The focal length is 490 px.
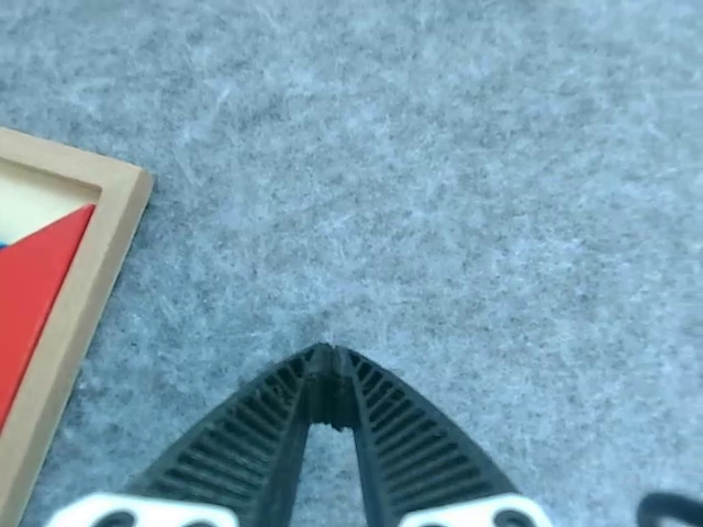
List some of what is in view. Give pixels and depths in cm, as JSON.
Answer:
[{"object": "desk", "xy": [494, 165], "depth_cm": 14.5}]

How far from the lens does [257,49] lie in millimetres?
161

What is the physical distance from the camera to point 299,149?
0.15 m

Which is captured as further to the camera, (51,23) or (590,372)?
(51,23)

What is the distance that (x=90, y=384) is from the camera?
14.5 centimetres

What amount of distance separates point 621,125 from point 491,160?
37 mm

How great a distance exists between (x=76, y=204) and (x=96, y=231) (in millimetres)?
16

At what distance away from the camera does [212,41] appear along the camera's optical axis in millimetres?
164

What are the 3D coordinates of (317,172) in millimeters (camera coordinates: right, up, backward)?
(-14, 28, -150)

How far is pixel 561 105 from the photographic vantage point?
0.478 feet

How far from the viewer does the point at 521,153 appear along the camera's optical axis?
144mm

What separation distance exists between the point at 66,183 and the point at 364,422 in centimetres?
12.4

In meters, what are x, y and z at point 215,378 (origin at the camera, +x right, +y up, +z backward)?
(-0.042, -0.033, -0.141)

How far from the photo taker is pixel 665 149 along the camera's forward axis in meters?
0.14

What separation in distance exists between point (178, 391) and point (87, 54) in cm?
11.9

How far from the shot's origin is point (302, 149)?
0.15 m

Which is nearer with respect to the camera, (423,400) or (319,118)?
(423,400)
